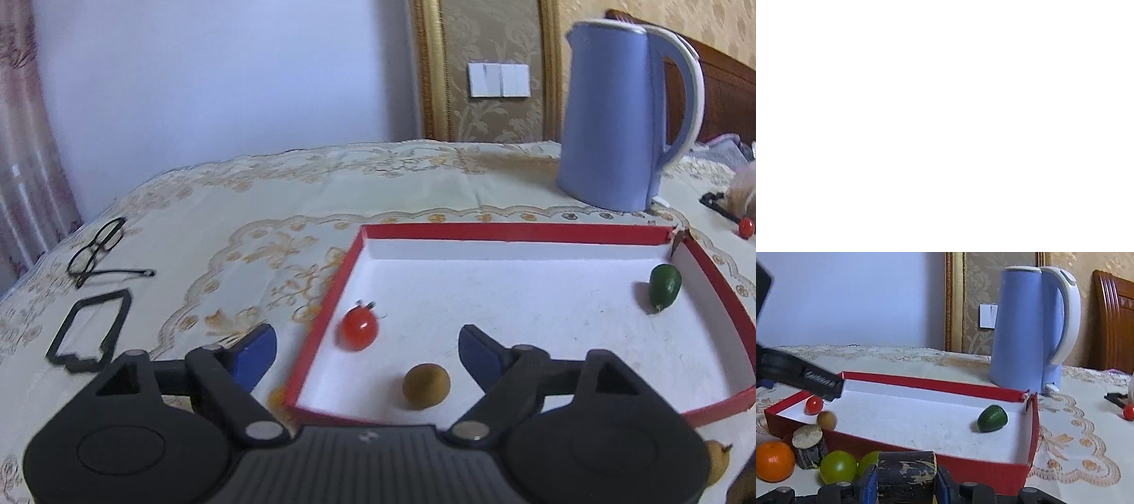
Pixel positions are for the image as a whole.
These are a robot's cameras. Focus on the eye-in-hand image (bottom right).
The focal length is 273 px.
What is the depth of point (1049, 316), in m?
0.41
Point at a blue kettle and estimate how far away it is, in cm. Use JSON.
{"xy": [1029, 327], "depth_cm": 42.9}
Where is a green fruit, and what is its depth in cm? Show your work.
Location: (991, 419)
Opposite edges: (978, 431), (1004, 409)
Size in pixels = sqrt((1004 - 978)**2 + (431 - 409)**2) = 34 px
True size ~ 4.3 cm
Distance from the camera = focal length * true size / size in pixels = 273 * 4.3 / 34 = 34.5 cm
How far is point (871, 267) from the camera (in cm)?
103.2
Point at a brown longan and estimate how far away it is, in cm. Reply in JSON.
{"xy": [826, 419], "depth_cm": 31.8}
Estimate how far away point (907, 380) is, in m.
0.43
